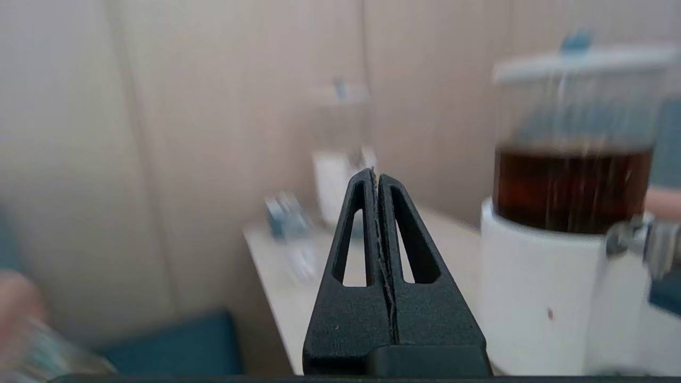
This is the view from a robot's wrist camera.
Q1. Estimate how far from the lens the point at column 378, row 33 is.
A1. The point at column 378, row 33 lies at roughly 1.299 meters from the camera.

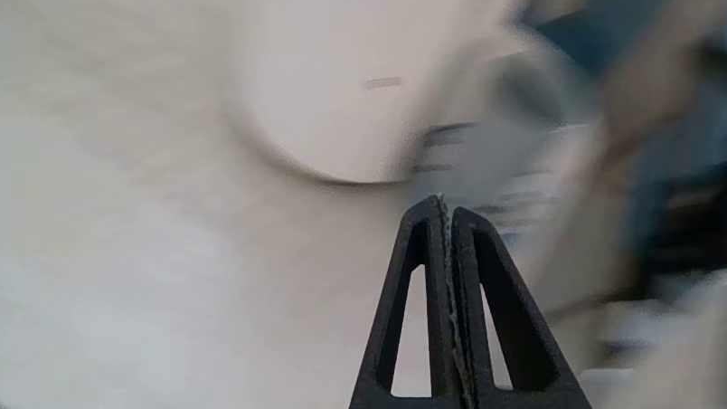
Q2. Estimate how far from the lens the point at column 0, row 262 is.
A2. The point at column 0, row 262 lies at roughly 0.433 meters from the camera.

